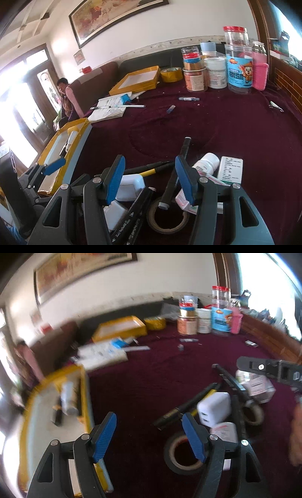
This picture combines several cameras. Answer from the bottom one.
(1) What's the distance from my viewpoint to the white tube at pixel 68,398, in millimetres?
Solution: 192
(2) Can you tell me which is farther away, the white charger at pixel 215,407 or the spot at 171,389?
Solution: spot at 171,389
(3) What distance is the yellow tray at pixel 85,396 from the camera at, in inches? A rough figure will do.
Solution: 7
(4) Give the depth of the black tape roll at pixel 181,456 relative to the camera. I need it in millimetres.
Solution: 128
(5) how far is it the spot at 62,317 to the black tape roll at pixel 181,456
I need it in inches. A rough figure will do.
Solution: 90
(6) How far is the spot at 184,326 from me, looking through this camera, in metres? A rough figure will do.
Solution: 0.40
